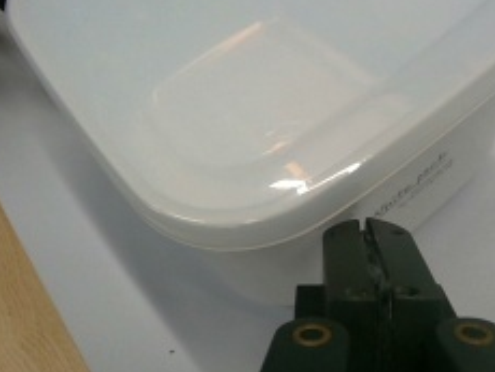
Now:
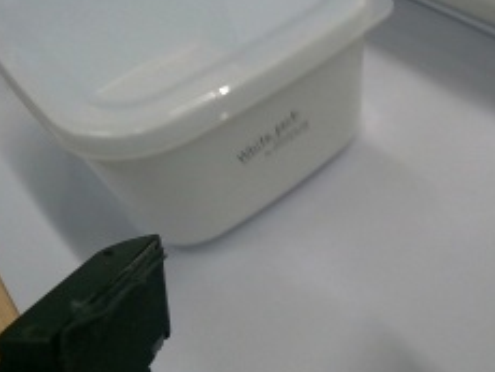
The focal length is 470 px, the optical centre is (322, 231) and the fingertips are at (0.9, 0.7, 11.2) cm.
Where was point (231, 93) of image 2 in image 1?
[385, 156]
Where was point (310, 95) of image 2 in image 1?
[466, 129]
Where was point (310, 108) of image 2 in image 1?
[460, 143]
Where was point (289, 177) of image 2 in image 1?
[415, 218]
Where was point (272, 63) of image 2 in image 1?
[440, 108]
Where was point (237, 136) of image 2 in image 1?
[376, 197]
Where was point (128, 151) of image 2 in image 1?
[242, 243]
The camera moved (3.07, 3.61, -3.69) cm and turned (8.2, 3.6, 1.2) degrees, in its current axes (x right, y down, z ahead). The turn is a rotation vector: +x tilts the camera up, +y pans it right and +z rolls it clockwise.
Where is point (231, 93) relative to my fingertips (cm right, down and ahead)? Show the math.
In image 1: (385, 156)
Lens distortion: small
With the camera's turn undone = (385, 156) rotated by (-8.2, -3.6, -1.2) degrees = (354, 223)
Disparity in y = 223 - 93 = 130 px
Pixels from centre = 223 - 231 = -8 px
Depth = (focal length × move down - pixels from centre × move ahead) / disparity = (470 × 3.61 - (-8) × (-3.69)) / 130 = (1696.7 - 29.52) / 130 = 1667.18 / 130 = 12.8 cm
Right of the camera = (x - centre x) × depth / focal length = (231 - 322) × 12.8 / 470 = -2.5 cm
Down from the camera = (y - centre y) × depth / focal length = (93 - 231) × 12.8 / 470 = -3.8 cm
Offset = (right, down, depth) - fingertips = (-2.5, -3.8, 12.8) - (0.9, 0.7, 11.2) = (-3.4, -4.5, 1.6) cm
Would closing now pinch that exact spot? no
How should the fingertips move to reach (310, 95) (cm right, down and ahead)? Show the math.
In image 1: (466, 129)
Lens distortion: small
With the camera's turn undone = (466, 129) rotated by (-8.2, -3.6, -1.2) degrees = (430, 196)
Disparity in x = 430 - 310 = 120 px
Pixels from centre = 430 - 322 = 108 px
Depth = (focal length × move right - pixels from centre × move ahead) / disparity = (470 × 3.07 - 108 × (-3.69)) / 120 = (1442.9 - (-398.52)) / 120 = 1841.42 / 120 = 15.3 cm
Right of the camera = (x - centre x) × depth / focal length = (310 - 322) × 15.3 / 470 = -0.4 cm
Down from the camera = (y - centre y) × depth / focal length = (95 - 231) × 15.3 / 470 = -4.4 cm
Offset = (right, down, depth) - fingertips = (-0.4, -4.4, 15.3) - (0.9, 0.7, 11.2) = (-1.3, -5.1, 4.1) cm
Would closing now pinch that exact spot? no
